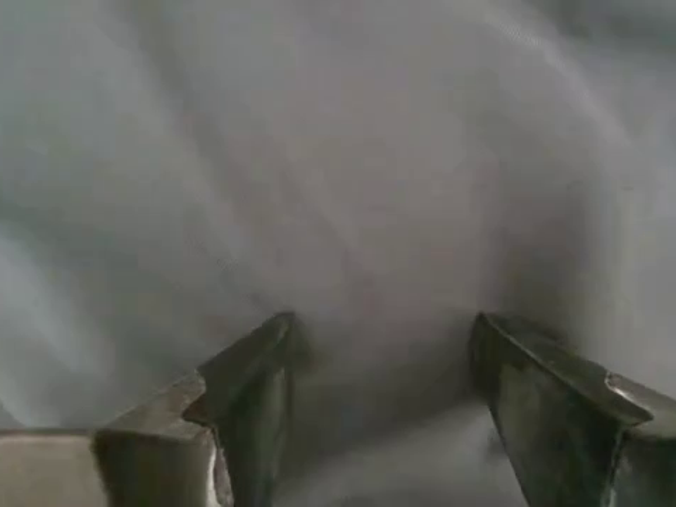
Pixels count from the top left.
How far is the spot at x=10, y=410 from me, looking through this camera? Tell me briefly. Looks like 104 mm.
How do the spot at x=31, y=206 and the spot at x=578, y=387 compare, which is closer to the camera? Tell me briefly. The spot at x=578, y=387, by the look of it.
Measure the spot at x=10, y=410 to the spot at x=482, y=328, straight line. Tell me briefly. Somewhere around 109 mm.
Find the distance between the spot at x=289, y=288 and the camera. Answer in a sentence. Its depth is about 107 mm.
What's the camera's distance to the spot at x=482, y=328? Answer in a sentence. The spot at x=482, y=328 sits about 101 mm away.
